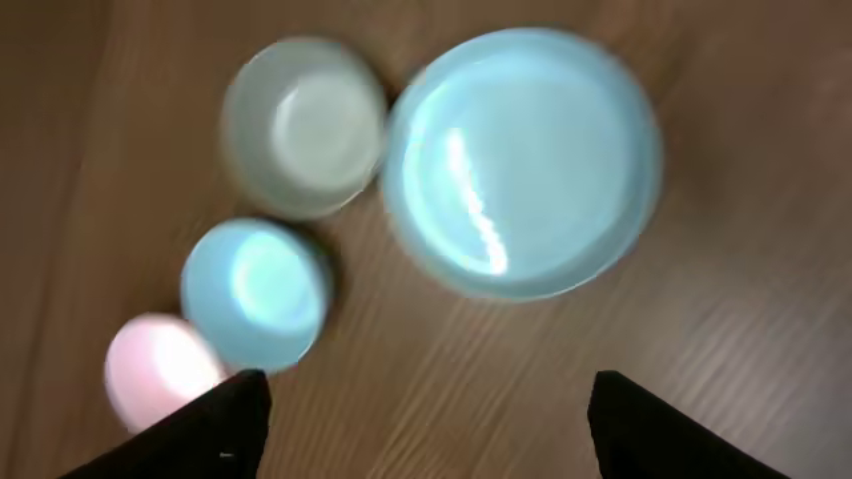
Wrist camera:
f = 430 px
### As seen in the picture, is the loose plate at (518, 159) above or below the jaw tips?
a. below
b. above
b

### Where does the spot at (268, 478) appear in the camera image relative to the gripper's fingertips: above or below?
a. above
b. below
b

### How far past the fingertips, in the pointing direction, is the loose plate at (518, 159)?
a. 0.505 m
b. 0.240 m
b

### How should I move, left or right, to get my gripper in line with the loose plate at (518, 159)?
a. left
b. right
b

